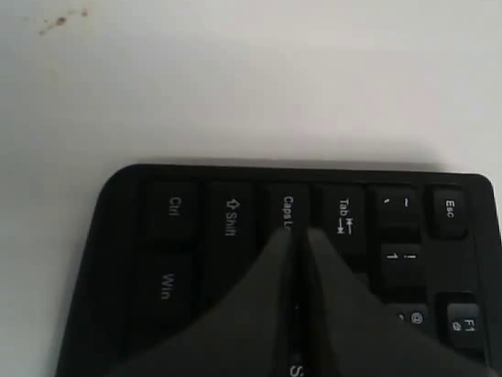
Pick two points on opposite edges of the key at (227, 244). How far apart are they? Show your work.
Actual span ≈ 1.6 cm
Opposite edges: (205, 244), (255, 246)
Apparent span = √((255 − 205)² + (246 − 244)²) = 50 px
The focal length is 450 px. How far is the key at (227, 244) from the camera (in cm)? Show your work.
Depth = focal length × actual span / apparent span = 450 × 1.6 / 50 = 14.4 cm
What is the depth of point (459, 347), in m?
0.142
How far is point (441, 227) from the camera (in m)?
0.155
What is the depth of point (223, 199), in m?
0.149
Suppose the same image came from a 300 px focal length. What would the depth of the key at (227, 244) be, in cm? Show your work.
Depth = focal length × actual span / apparent span = 300 × 1.6 / 50 = 9.6 cm
